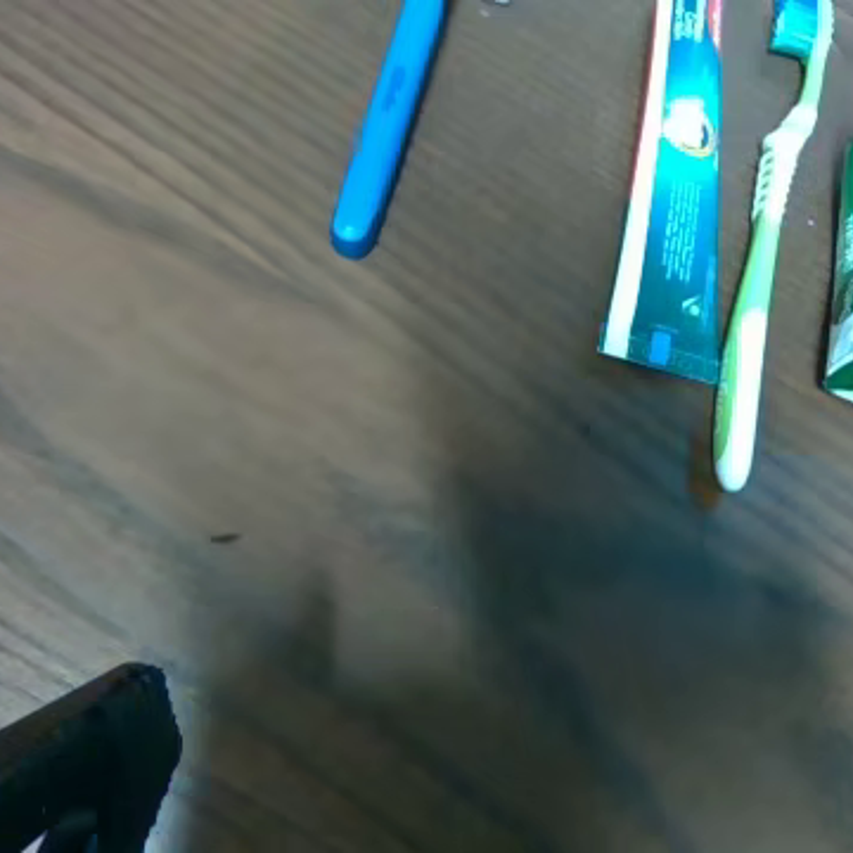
**What side-to-side motion aligns the claw with the toothbrush near (738, 389), in cm?**
6 cm to the right

**Is the toothpaste tube near (664, 306) within a radius of 26 cm around the gripper fingertips? Reply YES or NO.**
YES

**How far is it, along the gripper's heading, from the fingertips to the toothbrush near (738, 389), in cm?**
11 cm

